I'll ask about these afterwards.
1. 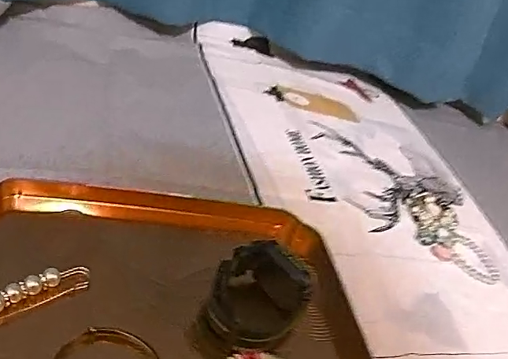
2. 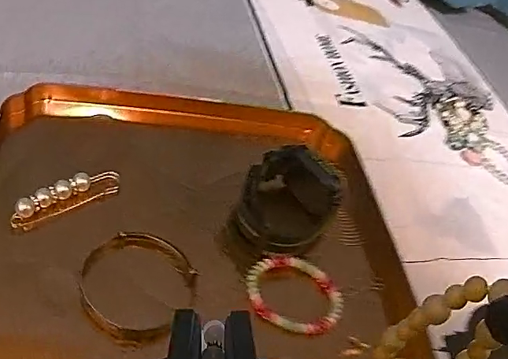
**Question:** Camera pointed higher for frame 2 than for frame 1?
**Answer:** No.

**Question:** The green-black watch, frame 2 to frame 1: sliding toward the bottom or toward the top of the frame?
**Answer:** Toward the bottom.

